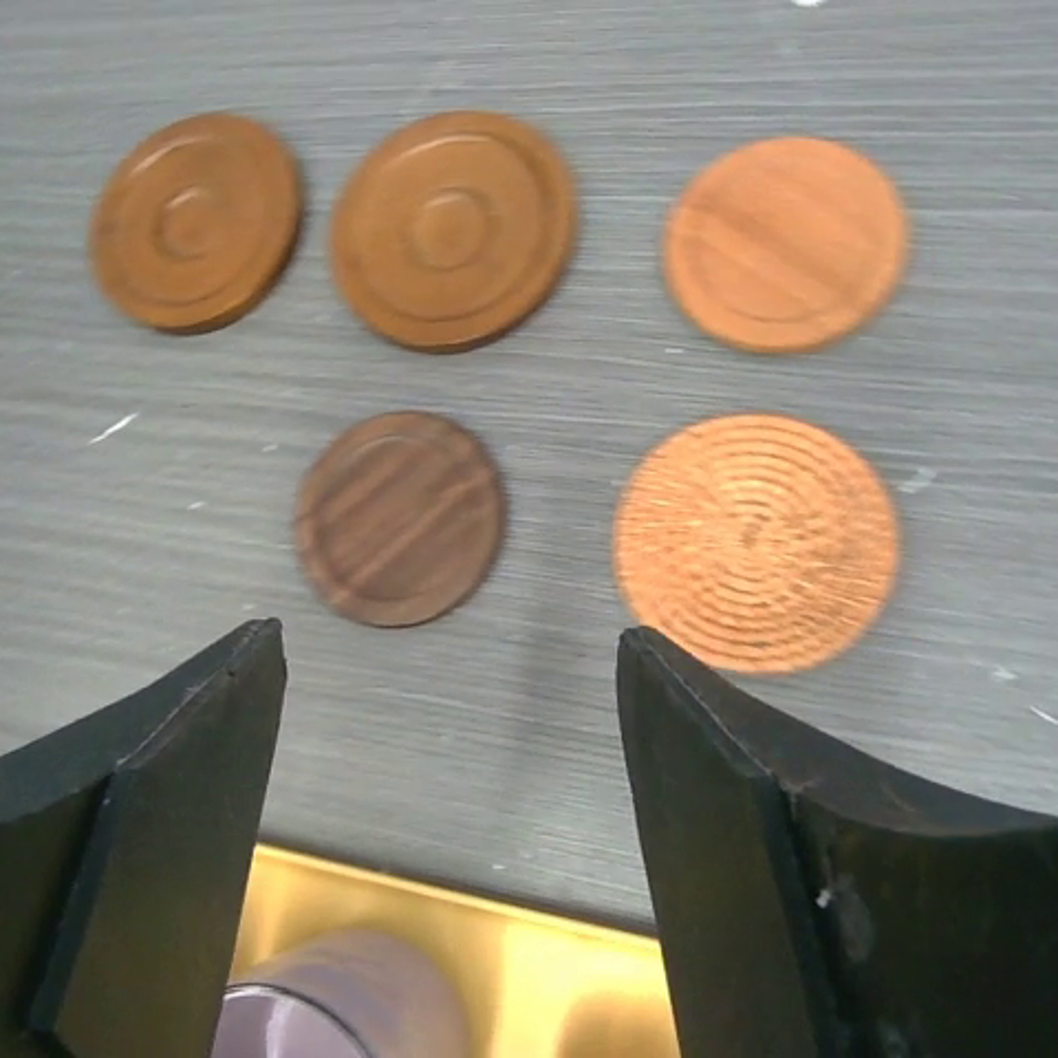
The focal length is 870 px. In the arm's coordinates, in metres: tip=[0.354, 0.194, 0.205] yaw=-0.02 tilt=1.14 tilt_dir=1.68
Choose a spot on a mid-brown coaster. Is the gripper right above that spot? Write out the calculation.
Mid-brown coaster: pixel (752, 527)
Spot straight below the gripper: (583, 708)
Offset right in the image ≈ 0.066 m
Offset up in the image ≈ 0.064 m
Image right, in the arm's axes = (cos(yaw), sin(yaw)) = (cos(-0.02), sin(-0.02)) = (1.000, -0.020)
Image up, in the arm's axes = (-sin(yaw), cos(yaw)) = (0.020, 1.000)
Move = offset right * image right + offset up * image up = 0.066 * (1.000, -0.020) + 0.064 * (0.020, 1.000) = (0.067, 0.063) m
Target = tip + move = (0.354, 0.194) + (0.067, 0.063) = (0.421, 0.257) m
Distance to move = sqrt(0.067^2 + 0.063^2) = 0.092 m
Lined up (within 0.02 m)? 0.092 >= 0.02, so no
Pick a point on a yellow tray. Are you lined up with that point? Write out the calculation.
Yellow tray: pixel (552, 986)
Spot straight below the gripper: (583, 708)
Offset right in the image ≈ -0.013 m
Offset up in the image ≈ -0.097 m
Image right, in the arm's axes = (cos(yaw), sin(yaw)) = (cos(-0.02), sin(-0.02)) = (1.000, -0.020)
Image up, in the arm's axes = (-sin(yaw), cos(yaw)) = (0.020, 1.000)
Move = offset right * image right + offset up * image up = -0.013 * (1.000, -0.020) + (-0.097) * (0.020, 1.000) = (-0.015, -0.097) m
Target = tip + move = (0.354, 0.194) + (-0.015, -0.097) = (0.339, 0.097) m
Distance to move = sqrt((-0.015)^2 + (-0.097)^2) = 0.098 m
Lined up (within 0.02 m)? 0.098 >= 0.02, so no
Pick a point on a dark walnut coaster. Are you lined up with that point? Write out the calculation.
Dark walnut coaster: pixel (400, 516)
Spot straight below the gripper: (583, 708)
Offset right in the image ≈ -0.071 m
Offset up in the image ≈ 0.078 m
Image right, in the arm's axes = (cos(yaw), sin(yaw)) = (cos(-0.02), sin(-0.02)) = (1.000, -0.020)
Image up, in the arm's axes = (-sin(yaw), cos(yaw)) = (0.020, 1.000)
Move = offset right * image right + offset up * image up = -0.071 * (1.000, -0.020) + 0.078 * (0.020, 1.000) = (-0.069, 0.079) m
Target = tip + move = (0.354, 0.194) + (-0.069, 0.079) = (0.285, 0.273) m
Distance to move = sqrt((-0.069)^2 + 0.079^2) = 0.105 m
Lined up (within 0.02 m)? 0.105 >= 0.02, so no
